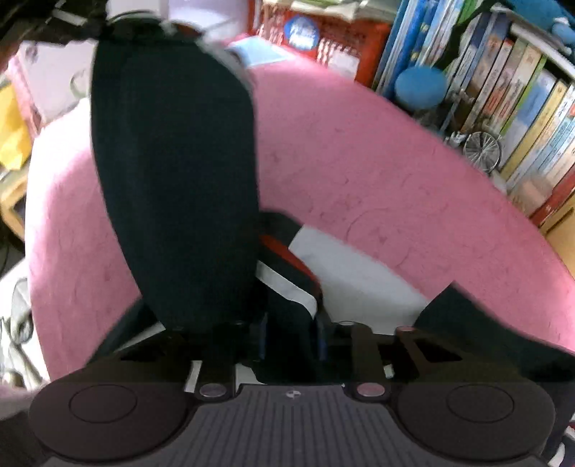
> Which one's nearer, the surface at 482,261 or the blue ball at 421,86?
the surface at 482,261
> i need the depth for the surface at 361,225
(in meters) A rough figure will do.
about 0.24 metres
> Please give distance of the blue ball at 421,86 from the surface at 366,24. (in meters) A rough figure will do.
about 0.14 metres
> I need the actual distance from the surface at 362,29 to the surface at 482,261, not the on-screen one. (in meters) A rough figure will do.
about 0.37 metres
> Compared with the surface at 418,234, is the surface at 366,24 farther from the camera? Reply YES or NO.
YES
